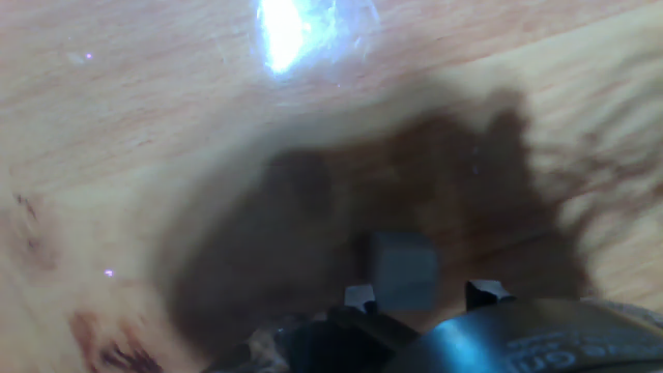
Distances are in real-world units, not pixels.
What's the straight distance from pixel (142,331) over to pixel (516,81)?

approx 23.1 cm

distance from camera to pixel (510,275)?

Depth: 26.0 cm.

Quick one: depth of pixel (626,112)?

Estimated at 24.4 cm.

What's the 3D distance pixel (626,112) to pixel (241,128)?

Approximately 19.7 cm.

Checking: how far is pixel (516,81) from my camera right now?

Around 23.4 cm.

